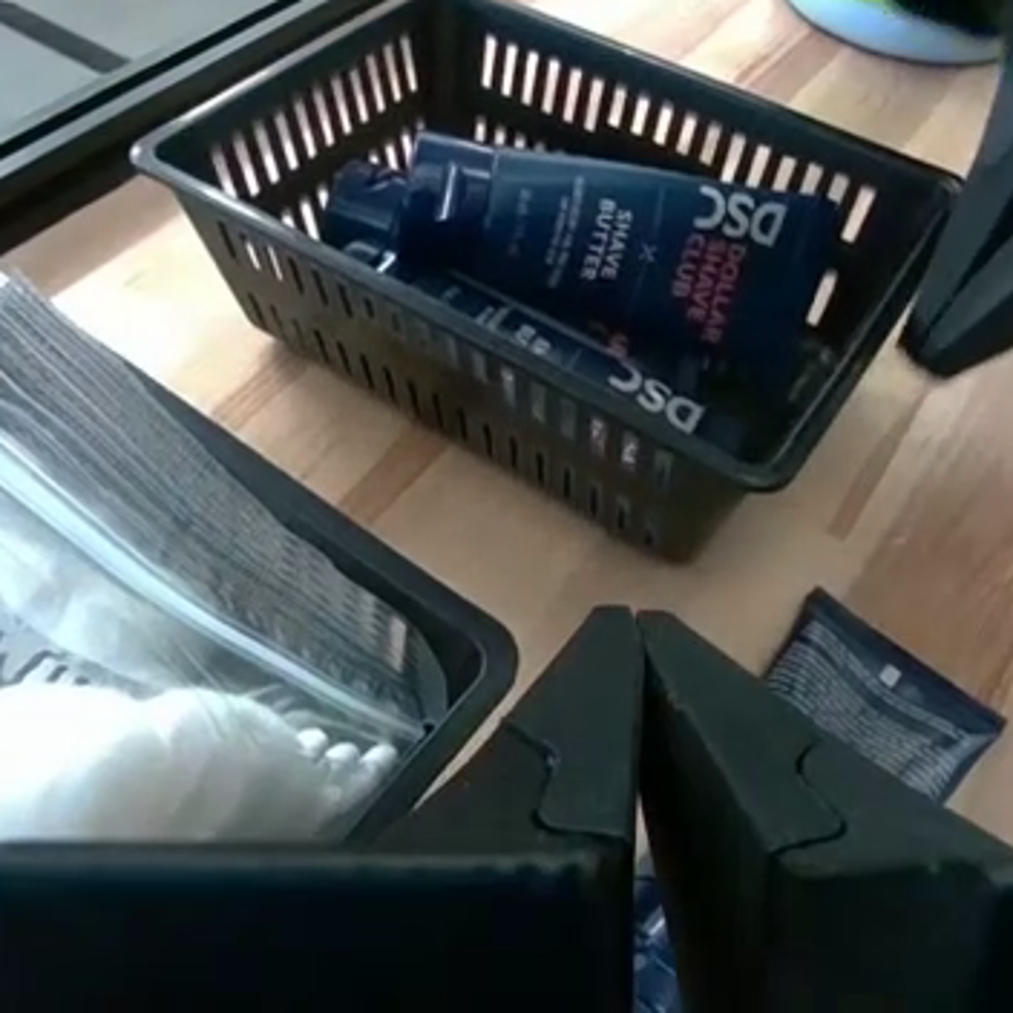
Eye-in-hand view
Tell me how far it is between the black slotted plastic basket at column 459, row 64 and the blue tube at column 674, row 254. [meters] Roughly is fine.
0.10 meters
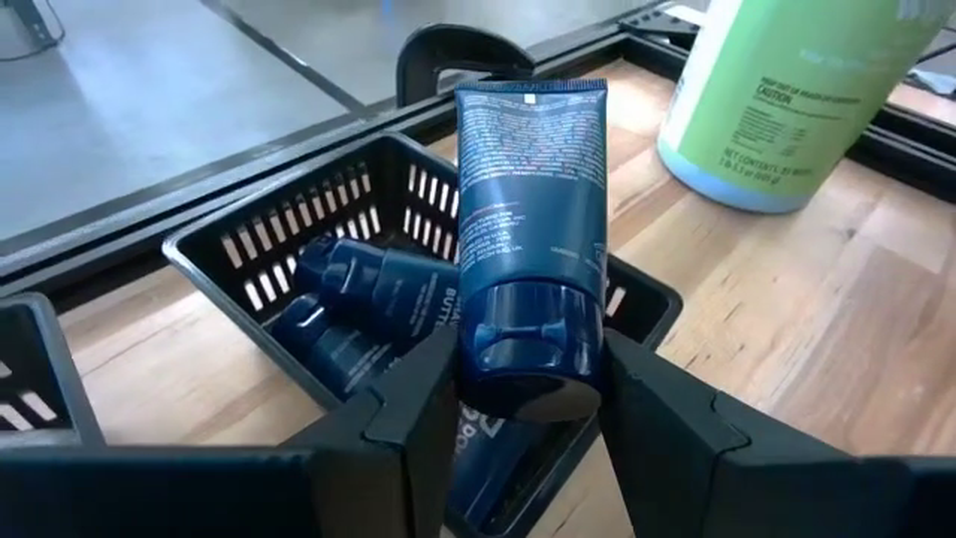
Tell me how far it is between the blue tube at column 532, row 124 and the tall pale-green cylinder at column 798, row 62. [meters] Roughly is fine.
0.21 meters
